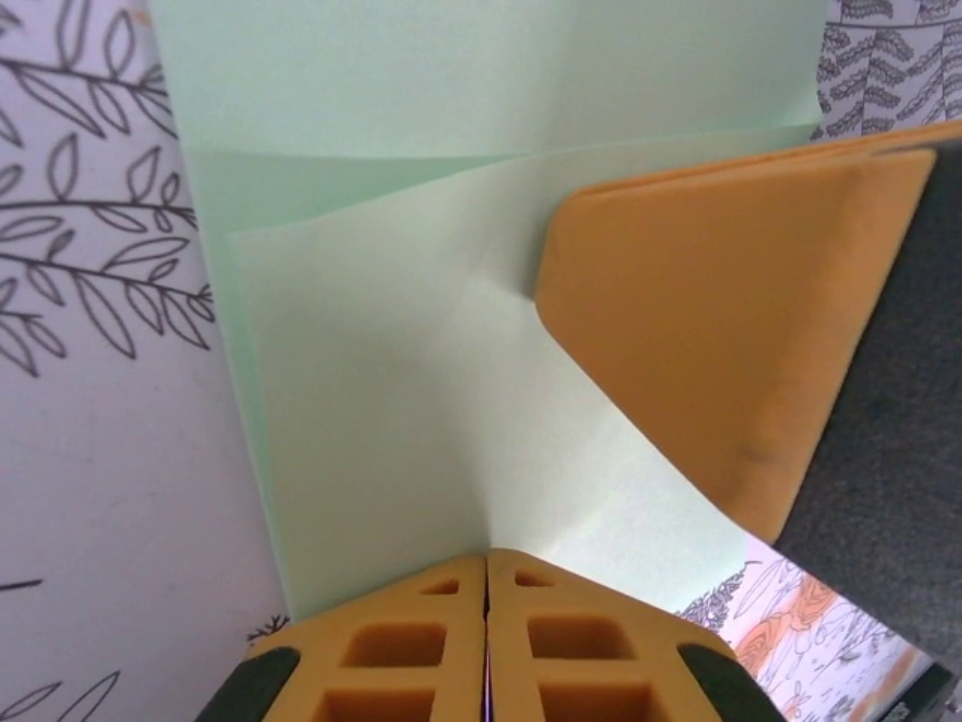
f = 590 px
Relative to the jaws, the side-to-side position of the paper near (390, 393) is 1.2 centimetres left.
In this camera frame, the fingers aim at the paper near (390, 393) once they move up.
